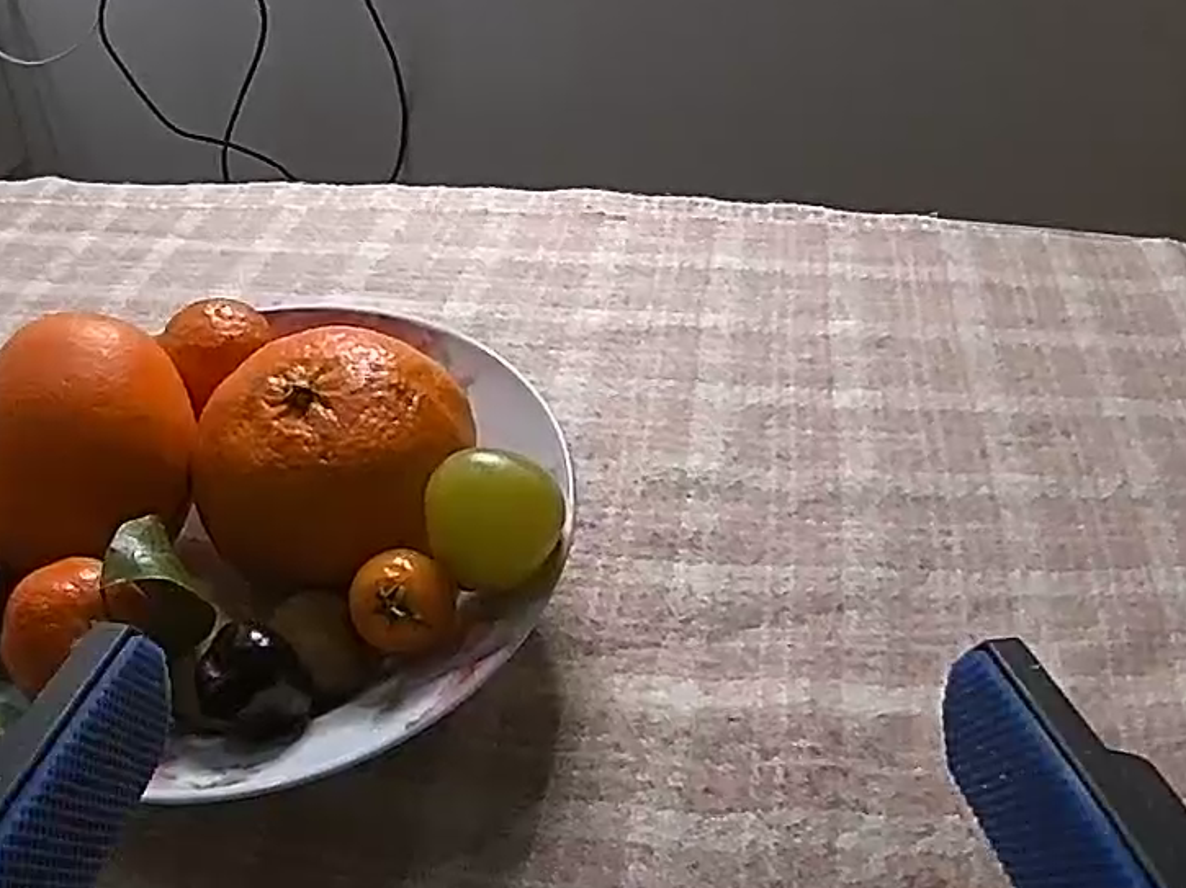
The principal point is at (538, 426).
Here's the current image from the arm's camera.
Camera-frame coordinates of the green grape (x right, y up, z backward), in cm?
(-1.2, -3.3, -22.1)
